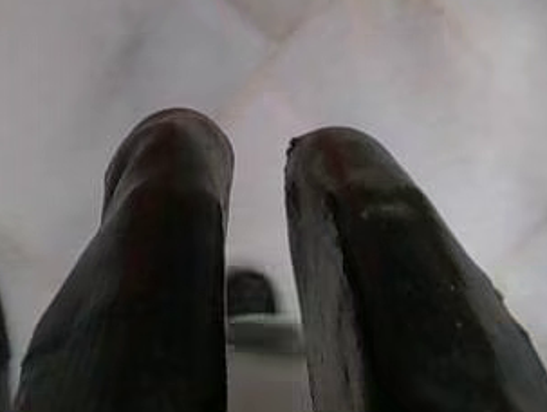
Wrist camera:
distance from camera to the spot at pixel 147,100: 0.652 m
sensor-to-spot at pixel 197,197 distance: 0.075 m
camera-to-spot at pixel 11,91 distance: 0.643 m
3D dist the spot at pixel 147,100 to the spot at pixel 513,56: 0.336 m
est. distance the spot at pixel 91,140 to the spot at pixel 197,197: 0.601 m
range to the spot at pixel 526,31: 0.669 m
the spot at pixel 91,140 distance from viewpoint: 0.651 m
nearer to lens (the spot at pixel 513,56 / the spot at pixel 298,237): the spot at pixel 298,237
